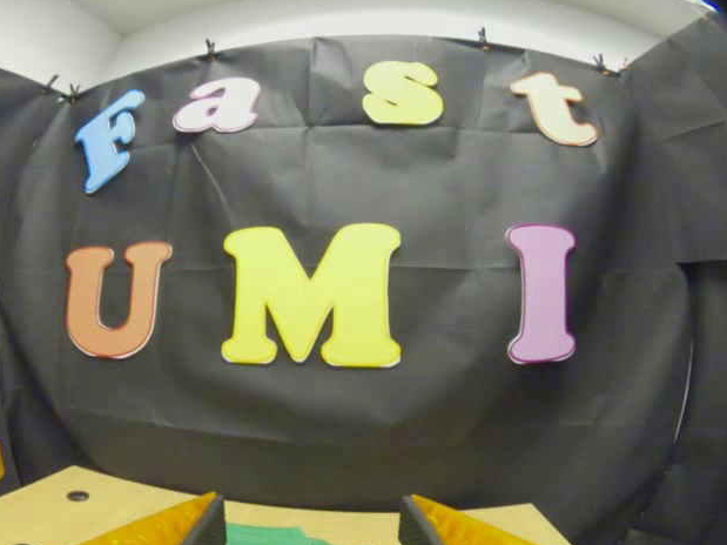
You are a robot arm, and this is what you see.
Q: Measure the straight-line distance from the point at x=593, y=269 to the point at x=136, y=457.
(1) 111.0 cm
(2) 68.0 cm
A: 1
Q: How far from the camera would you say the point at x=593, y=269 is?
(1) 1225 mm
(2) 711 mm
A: 2
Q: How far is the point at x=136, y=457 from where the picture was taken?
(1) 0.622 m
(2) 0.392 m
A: 1
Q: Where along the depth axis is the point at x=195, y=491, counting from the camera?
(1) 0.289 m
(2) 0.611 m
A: 2
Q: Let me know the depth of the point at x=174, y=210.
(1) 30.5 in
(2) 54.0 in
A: 1
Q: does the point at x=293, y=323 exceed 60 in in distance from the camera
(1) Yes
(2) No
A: 2
